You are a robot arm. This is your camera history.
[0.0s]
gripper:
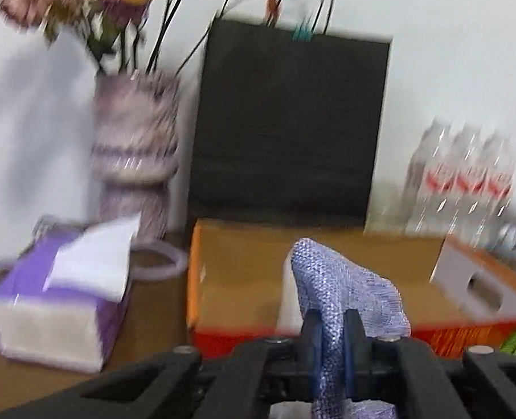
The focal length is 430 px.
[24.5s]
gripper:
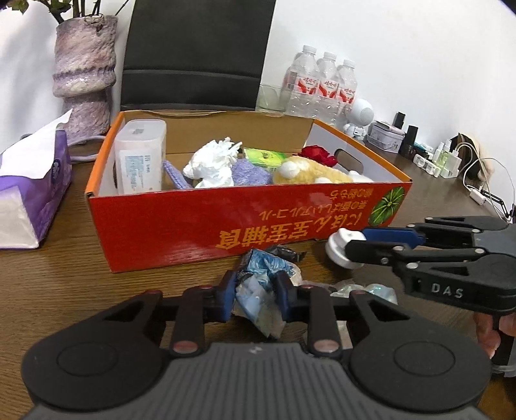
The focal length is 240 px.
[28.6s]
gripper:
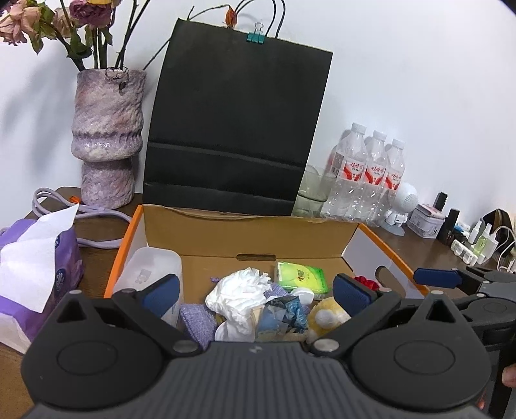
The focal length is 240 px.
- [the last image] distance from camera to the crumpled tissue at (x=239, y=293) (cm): 21.5
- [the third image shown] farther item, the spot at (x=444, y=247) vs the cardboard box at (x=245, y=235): spot at (x=444, y=247)
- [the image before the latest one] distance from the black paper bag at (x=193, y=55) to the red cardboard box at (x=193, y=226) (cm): 34.2
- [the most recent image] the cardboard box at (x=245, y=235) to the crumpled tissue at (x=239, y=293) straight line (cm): 11.5
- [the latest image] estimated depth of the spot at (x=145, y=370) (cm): 4.5
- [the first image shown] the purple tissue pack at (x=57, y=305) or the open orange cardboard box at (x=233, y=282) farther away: open orange cardboard box
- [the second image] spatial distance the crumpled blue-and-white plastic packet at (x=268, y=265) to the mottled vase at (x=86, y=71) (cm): 41.8
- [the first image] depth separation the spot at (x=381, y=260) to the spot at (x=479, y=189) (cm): 13.4
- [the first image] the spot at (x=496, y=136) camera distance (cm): 66.0
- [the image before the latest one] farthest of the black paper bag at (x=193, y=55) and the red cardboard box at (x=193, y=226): black paper bag
